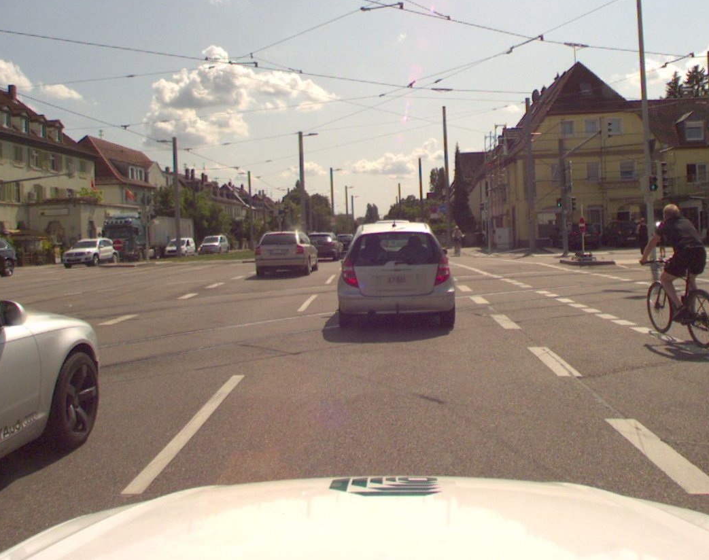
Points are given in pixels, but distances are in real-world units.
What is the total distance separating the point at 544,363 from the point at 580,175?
39.4 metres

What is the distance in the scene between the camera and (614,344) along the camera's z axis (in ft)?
26.7

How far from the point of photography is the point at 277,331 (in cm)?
981

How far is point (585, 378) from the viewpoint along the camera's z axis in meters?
6.59

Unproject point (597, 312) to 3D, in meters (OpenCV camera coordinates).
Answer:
(4.12, 0.52, 11.07)

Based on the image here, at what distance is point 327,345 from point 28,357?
4799 millimetres

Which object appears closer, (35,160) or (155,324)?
(155,324)

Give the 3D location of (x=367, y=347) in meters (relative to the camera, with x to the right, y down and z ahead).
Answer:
(0.18, 0.81, 8.33)

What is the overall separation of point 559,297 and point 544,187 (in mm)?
32323

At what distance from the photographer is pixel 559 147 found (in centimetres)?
4340

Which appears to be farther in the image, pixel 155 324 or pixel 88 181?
pixel 88 181

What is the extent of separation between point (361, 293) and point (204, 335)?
2.39 metres

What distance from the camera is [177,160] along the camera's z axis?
47622 millimetres

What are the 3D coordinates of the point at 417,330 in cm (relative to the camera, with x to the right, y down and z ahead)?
(93, 70, 954)

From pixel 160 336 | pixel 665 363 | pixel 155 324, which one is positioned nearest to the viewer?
pixel 665 363

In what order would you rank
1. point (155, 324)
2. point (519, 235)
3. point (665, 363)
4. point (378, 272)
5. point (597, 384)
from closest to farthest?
point (597, 384), point (665, 363), point (378, 272), point (155, 324), point (519, 235)

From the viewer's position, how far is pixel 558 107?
43200 mm

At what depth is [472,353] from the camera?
25.8 ft

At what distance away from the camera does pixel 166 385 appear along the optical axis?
6.55 m

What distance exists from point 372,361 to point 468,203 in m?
59.6

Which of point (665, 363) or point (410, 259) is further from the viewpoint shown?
point (410, 259)

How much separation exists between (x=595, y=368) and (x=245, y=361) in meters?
3.82

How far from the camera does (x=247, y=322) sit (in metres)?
11.2
